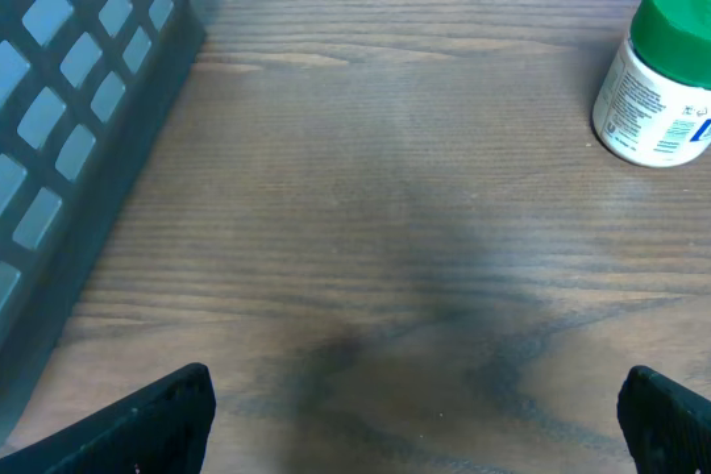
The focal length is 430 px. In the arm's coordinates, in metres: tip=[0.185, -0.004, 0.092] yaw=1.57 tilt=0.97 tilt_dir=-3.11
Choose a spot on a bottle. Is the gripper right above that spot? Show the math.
Bottle: at (693, 71)
Going straight down, the gripper lands at: (418, 431)
Gap right in the image ≈ 0.123 m
Gap up in the image ≈ 0.140 m
Image right, in the arm's axes = (cos(yaw), sin(yaw)) = (cos(1.57), sin(1.57)) = (0.001, 1.000)
Image up, in the arm's axes = (-sin(yaw), cos(yaw)) = (-1.000, 0.001)
Move = gap right × image right + gap up × image up = 0.123 × (0.001, 1.000) + 0.140 × (-1.000, 0.001) = (-0.140, 0.123) m
Target = tip + move = (0.185, -0.004) + (-0.140, 0.123) = (0.045, 0.119) m
Length of the move = √((-0.140)² + 0.123²) = 0.186 m
Lined up (within 0.02 m)? 0.186 ≥ 0.02, so no
